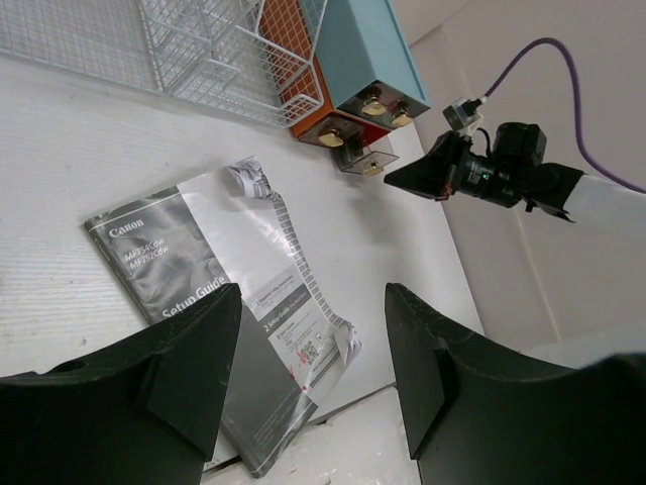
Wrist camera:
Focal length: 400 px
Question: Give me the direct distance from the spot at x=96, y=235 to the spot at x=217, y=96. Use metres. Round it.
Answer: 0.24 m

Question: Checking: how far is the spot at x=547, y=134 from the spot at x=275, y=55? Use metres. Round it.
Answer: 0.57 m

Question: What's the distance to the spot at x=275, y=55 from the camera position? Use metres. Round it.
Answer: 0.56 m

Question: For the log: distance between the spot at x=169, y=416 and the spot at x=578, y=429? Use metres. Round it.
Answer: 0.08 m

